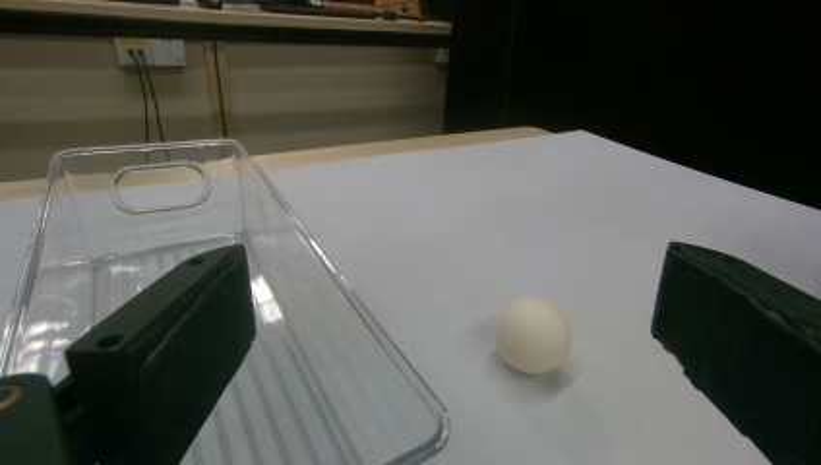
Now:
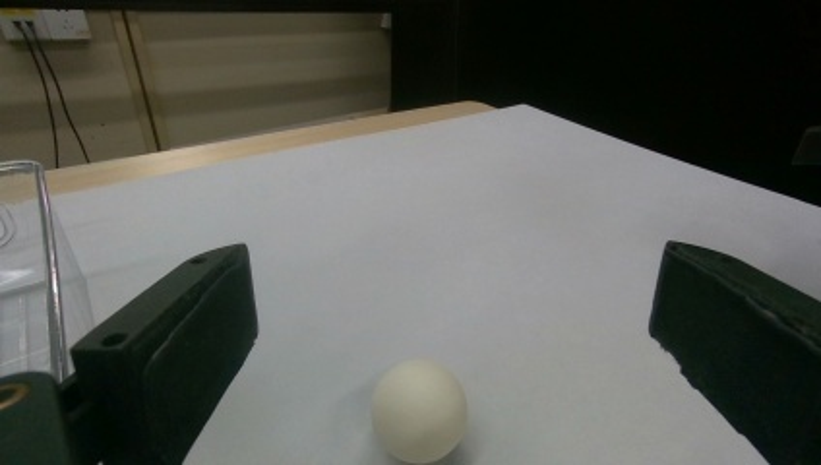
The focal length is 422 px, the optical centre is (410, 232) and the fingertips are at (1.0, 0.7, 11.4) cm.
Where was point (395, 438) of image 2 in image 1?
[516, 351]
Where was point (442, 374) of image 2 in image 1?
[553, 310]
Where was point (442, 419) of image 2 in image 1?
[553, 339]
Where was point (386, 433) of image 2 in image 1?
[508, 347]
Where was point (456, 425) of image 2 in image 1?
[562, 347]
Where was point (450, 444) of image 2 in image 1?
[557, 361]
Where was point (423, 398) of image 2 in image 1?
[539, 322]
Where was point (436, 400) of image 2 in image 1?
[550, 325]
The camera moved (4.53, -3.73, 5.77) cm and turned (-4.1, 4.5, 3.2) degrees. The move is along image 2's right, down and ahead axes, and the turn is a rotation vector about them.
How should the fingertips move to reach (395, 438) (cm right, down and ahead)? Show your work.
Same point in image 1: (516, 351)
Lens distortion: small
With the camera's turn undone = (516, 351) rotated by (4.1, -4.5, -3.2) degrees = (485, 312)
Parallax in y = 312 - 438 = -126 px
Pixels from centre = 312 - 232 = 80 px
Depth = (focal length * move down - pixels from centre * move ahead) / parallax = (422 * (-3.73) - 80 * 5.77) / (-126) = (-1574.06 - 461.6) / (-126) = -2035.66 / (-126) = 16.2 cm
Right of the camera = (x - centre x) * depth / focal length = (395 - 410) * 16.2 / 422 = -0.6 cm
Down from the camera = (y - centre y) * depth / focal length = (438 - 232) * 16.2 / 422 = 7.9 cm
Offset = (right, down, depth) - fingertips = (-0.6, 7.9, 16.2) - (1.0, 0.7, 11.4) = (-1.6, 7.2, 4.8) cm
Between the fingers? no
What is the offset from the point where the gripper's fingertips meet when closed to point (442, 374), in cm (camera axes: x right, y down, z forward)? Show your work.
Same point in image 1: (553, 310)
Lens distortion: small
With the camera's turn undone = (553, 310) rotated by (4.1, -4.5, -3.2) degrees = (519, 271)
Parallax in y = 271 - 374 = -103 px
Pixels from centre = 271 - 232 = 39 px
Depth = (focal length * move down - pixels from centre * move ahead) / parallax = (422 * (-3.73) - 39 * 5.77) / (-103) = (-1574.06 - 225.03) / (-103) = -1799.09 / (-103) = 17.5 cm
Right of the camera = (x - centre x) * depth / focal length = (442 - 410) * 17.5 / 422 = 1.3 cm
Down from the camera = (y - centre y) * depth / focal length = (374 - 232) * 17.5 / 422 = 5.9 cm
Offset = (right, down, depth) - fingertips = (1.3, 5.9, 17.5) - (1.0, 0.7, 11.4) = (0.3, 5.2, 6.1) cm
Between the fingers? no
